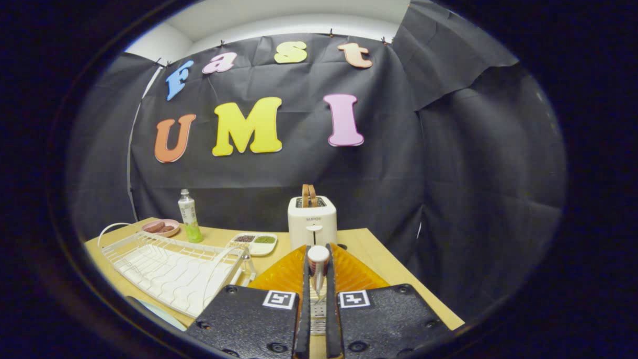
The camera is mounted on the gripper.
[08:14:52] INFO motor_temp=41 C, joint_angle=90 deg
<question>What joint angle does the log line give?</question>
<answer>The log line gives a joint angle of 90 degrees.</answer>
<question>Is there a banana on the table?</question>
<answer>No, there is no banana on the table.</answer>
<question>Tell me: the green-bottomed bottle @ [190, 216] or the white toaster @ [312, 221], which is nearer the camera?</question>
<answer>The white toaster is nearer.</answer>
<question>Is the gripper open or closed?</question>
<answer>The gripper looks closed, or nearly so, around a shiny metal-ended object.</answer>
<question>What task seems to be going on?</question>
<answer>It looks like a food preparation task at a table, with the gripper holding a shiny metal-ended object.</answer>
